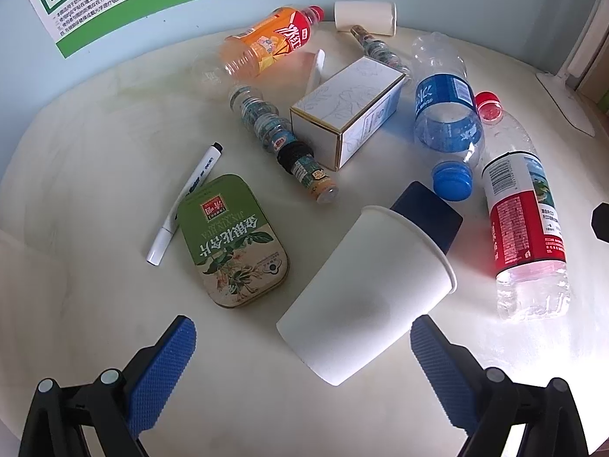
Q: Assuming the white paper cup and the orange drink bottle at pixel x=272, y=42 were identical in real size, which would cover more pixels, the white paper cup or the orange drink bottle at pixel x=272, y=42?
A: The white paper cup.
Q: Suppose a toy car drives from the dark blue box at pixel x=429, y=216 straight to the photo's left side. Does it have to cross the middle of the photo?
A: Yes.
